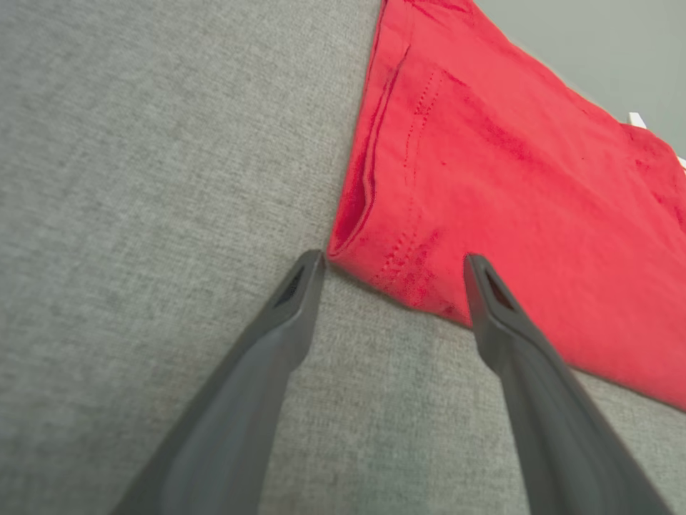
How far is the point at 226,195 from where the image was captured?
0.098m

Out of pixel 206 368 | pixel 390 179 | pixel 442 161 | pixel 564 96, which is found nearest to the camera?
pixel 206 368

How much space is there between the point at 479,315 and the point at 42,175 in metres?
0.108

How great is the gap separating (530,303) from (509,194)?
4.7cm

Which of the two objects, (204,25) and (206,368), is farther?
(204,25)

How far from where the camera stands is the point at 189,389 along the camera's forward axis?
3.15 inches

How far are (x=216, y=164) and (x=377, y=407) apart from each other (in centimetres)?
8.1

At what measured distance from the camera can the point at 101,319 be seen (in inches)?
3.10

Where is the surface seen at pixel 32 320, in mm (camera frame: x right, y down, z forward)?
(-62, 13, 74)

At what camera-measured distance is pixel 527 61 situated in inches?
8.48

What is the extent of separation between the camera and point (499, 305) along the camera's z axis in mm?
78

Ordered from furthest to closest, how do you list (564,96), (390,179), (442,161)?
(564,96), (442,161), (390,179)

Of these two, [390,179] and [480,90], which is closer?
[390,179]

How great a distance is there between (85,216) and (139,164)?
0.018 meters

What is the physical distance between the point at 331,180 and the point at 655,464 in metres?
0.171

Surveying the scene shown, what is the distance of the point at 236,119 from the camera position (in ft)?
0.355

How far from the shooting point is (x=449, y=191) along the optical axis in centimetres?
12.6

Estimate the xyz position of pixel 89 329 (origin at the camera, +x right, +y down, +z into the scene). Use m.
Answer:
(-0.053, 0.015, 0.077)

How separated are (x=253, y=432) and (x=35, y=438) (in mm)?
42

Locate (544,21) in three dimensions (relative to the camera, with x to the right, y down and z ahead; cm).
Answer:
(30.6, -36.1, 47.6)

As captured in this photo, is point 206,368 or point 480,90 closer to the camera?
point 206,368

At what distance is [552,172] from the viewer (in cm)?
15.6

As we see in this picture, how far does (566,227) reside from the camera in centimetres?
14.9
